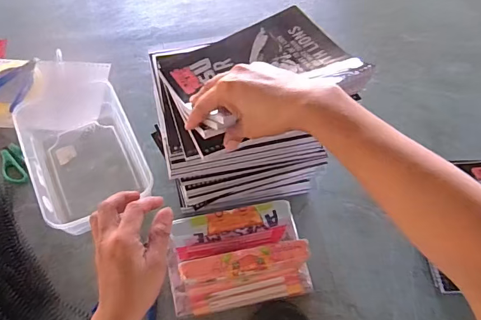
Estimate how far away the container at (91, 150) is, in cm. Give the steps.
Endpoints: (24, 108), (66, 233)
True size ≈ 20.4 cm
Size in pixels = √((66 − 24)² + (233 − 108)²) = 132 px
Focal length ≈ 410 px
Distance = focal length × true size ÷ size in pixels = 410 × 20.4 ÷ 132 = 63.4 cm
